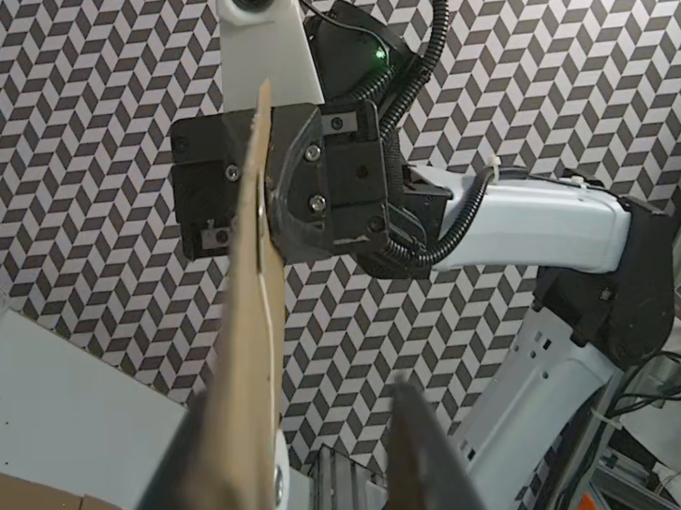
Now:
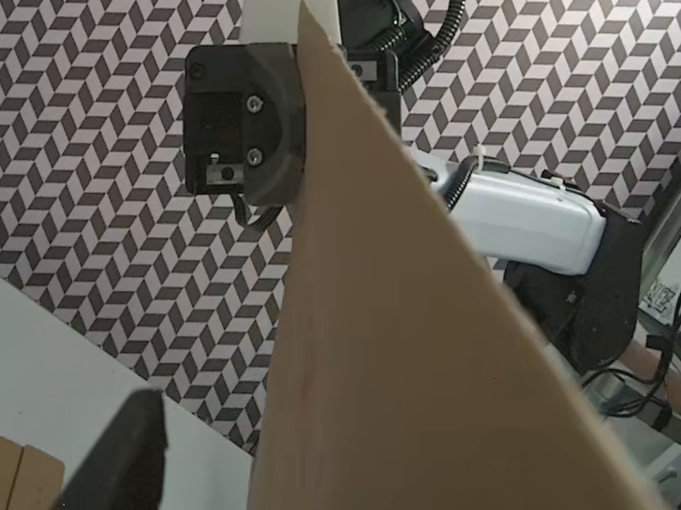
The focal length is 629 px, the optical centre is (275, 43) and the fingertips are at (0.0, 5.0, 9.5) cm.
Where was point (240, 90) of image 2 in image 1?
[220, 159]
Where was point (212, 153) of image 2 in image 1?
[206, 218]
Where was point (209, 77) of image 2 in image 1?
[192, 148]
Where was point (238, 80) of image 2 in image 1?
[217, 150]
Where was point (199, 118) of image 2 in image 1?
[189, 188]
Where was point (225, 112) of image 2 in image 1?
[211, 179]
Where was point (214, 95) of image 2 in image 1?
[199, 165]
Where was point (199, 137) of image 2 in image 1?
[191, 205]
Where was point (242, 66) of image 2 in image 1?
[218, 138]
